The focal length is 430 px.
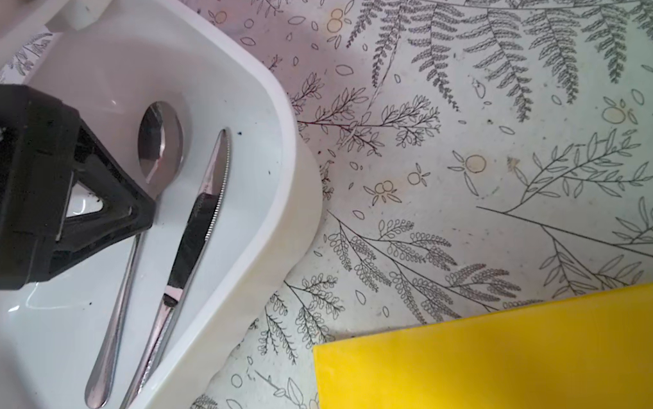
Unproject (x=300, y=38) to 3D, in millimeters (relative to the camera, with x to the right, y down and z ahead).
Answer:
(-15, -87, 244)

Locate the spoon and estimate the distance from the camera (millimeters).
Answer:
(160, 146), 246 millimeters

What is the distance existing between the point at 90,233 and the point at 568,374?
21.1 centimetres

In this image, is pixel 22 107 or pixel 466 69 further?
pixel 466 69

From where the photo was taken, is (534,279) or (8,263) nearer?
(8,263)

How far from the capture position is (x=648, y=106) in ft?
0.587

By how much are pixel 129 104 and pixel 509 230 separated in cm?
21.3

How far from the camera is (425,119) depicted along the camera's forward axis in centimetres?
20.9

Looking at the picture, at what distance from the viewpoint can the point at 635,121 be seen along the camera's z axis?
0.589 feet

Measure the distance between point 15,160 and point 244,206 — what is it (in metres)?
0.111

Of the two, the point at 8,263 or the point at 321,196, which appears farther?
the point at 321,196

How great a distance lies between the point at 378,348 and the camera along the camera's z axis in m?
0.189

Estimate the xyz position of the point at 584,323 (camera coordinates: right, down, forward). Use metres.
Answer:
(0.098, 0.043, 0.167)

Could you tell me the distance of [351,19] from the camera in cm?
23.6

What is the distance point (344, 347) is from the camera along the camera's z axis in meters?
0.192

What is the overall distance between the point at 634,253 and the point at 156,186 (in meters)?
0.232

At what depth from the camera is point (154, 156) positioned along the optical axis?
0.808 ft

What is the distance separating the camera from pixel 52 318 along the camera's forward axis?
0.258 m
